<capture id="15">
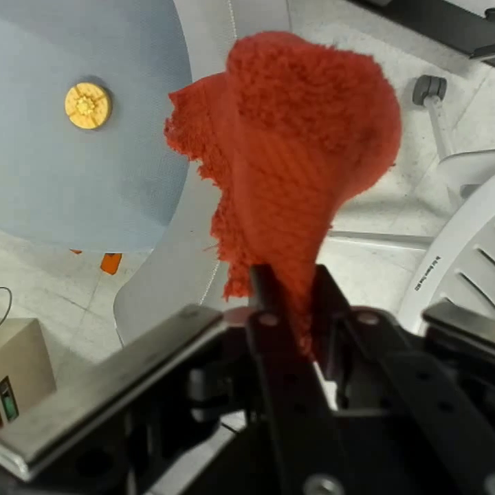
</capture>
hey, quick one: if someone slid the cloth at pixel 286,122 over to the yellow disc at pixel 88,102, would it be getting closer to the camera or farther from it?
Farther.
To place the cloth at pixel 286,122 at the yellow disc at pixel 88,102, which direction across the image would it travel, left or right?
Left.
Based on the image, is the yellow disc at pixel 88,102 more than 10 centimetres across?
No.
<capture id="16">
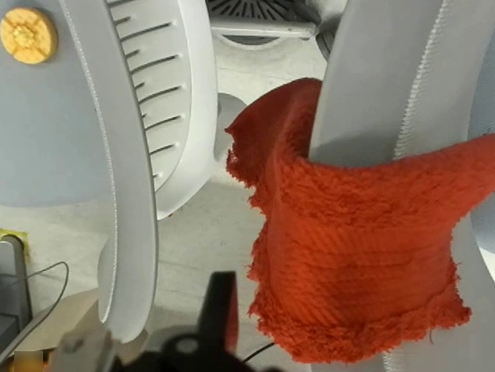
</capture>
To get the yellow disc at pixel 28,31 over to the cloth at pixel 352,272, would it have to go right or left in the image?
Right.
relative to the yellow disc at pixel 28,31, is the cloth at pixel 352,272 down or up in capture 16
Down.
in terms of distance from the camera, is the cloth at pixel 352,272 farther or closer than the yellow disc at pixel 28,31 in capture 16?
Closer.
